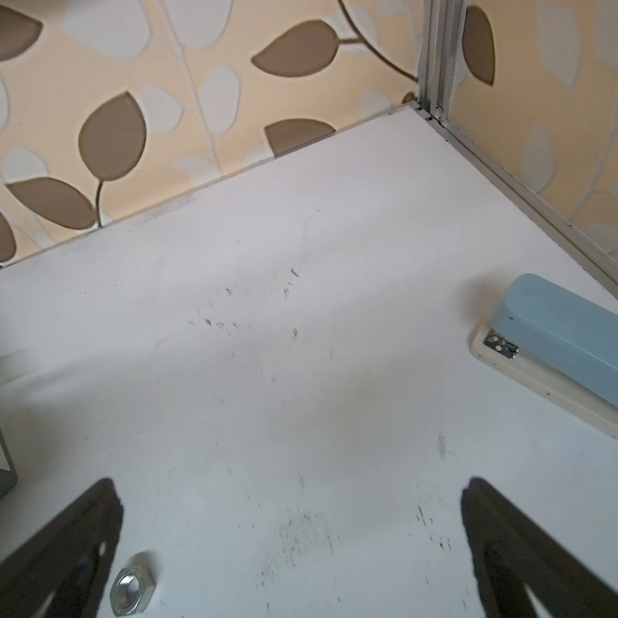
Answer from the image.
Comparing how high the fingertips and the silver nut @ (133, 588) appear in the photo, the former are higher.
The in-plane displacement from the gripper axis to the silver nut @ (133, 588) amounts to 11 cm left and 18 cm down.
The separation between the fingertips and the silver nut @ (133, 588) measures 22 cm.
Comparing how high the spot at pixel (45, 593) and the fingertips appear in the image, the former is lower.
